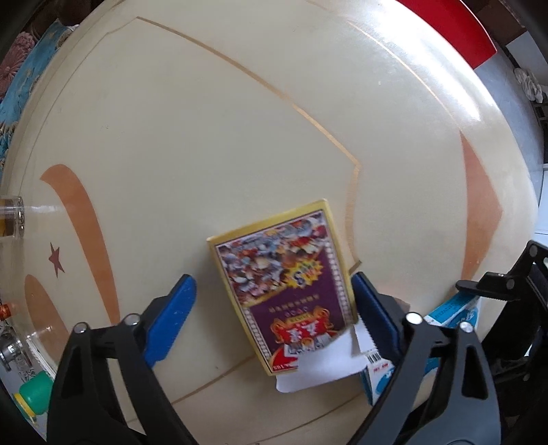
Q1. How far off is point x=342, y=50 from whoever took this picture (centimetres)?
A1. 10.9cm

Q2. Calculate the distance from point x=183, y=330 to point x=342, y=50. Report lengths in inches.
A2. 9.0in

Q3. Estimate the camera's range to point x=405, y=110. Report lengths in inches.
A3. 4.3in

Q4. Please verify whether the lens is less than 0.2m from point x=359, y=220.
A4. yes

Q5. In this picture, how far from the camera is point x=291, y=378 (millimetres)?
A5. 100mm

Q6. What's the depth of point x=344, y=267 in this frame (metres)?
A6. 0.095m

